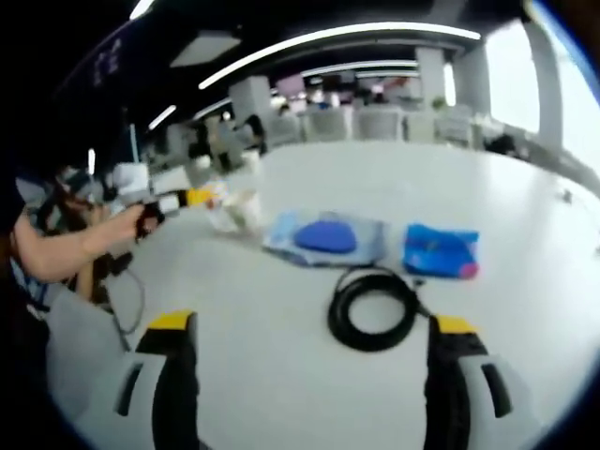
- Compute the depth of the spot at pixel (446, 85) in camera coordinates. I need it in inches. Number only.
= 127.3
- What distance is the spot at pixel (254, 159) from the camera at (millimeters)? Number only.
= 779
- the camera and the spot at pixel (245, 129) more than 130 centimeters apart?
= yes
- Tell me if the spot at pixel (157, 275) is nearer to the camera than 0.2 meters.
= no
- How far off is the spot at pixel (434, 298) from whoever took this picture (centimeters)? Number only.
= 21.2
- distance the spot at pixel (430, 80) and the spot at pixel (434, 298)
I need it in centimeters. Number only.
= 592.3
